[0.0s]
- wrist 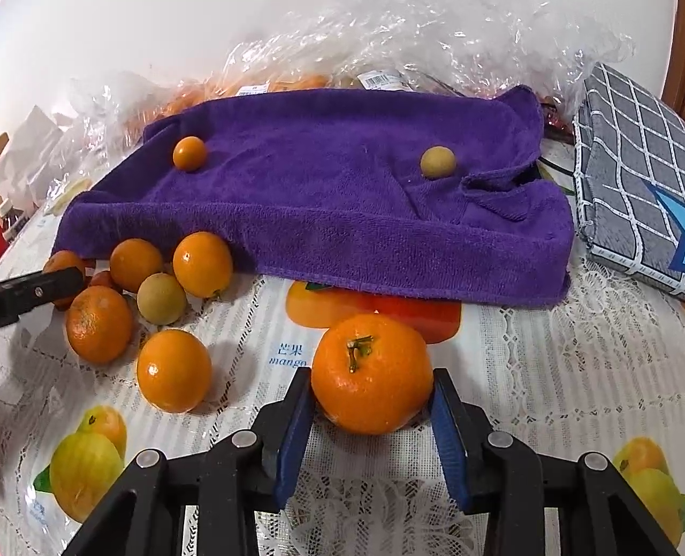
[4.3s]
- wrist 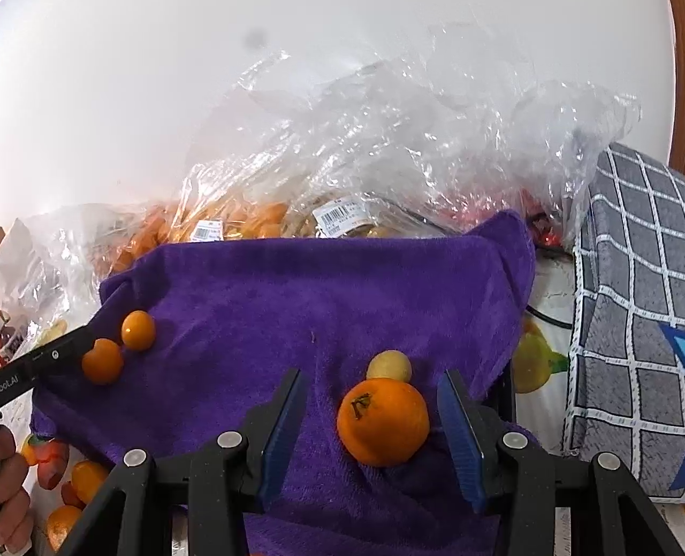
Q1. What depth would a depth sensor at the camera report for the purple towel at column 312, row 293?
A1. 0.258 m

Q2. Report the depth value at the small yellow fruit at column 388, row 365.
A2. 0.167 m

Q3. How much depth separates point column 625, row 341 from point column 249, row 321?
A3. 0.105 m

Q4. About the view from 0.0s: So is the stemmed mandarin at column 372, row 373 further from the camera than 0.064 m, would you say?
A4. yes

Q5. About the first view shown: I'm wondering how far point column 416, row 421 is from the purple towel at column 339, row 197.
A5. 0.144 m

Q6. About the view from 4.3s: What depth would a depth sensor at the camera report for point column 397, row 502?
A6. 0.120 m

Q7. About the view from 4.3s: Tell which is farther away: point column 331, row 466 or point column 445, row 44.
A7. point column 445, row 44

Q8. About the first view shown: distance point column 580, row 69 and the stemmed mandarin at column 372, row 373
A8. 0.317 m

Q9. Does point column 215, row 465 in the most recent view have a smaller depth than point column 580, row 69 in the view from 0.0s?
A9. yes

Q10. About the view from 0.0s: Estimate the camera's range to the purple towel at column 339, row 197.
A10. 0.207 m

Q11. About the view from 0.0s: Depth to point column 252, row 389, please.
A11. 0.128 m

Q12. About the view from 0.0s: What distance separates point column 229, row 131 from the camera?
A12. 0.315 m

